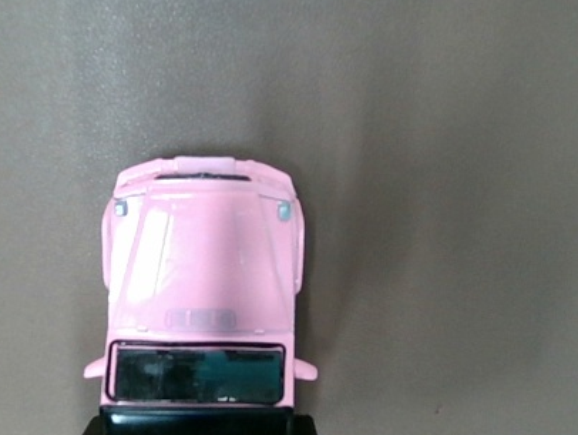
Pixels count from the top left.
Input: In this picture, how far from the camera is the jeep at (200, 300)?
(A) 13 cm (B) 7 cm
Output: (A) 13 cm
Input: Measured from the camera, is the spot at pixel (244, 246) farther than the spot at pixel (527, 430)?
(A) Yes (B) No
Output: (B) No
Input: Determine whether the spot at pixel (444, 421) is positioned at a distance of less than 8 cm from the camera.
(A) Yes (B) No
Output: (B) No
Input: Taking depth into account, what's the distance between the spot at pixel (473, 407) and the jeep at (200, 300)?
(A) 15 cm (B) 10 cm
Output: (B) 10 cm
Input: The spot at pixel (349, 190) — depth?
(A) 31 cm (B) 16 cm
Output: (B) 16 cm
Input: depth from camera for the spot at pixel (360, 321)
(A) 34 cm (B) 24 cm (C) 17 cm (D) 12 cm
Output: (C) 17 cm
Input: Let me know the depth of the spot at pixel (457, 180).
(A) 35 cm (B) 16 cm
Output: (B) 16 cm
